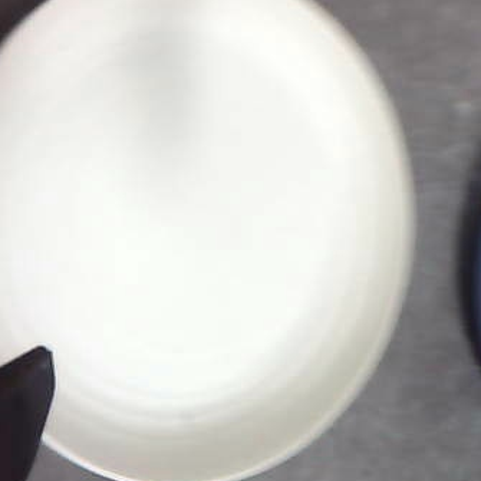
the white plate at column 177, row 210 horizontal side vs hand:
Left.
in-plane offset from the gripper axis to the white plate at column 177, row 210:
Left 2.0 in / down 1.0 in.
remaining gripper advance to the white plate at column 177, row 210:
5.7 in.
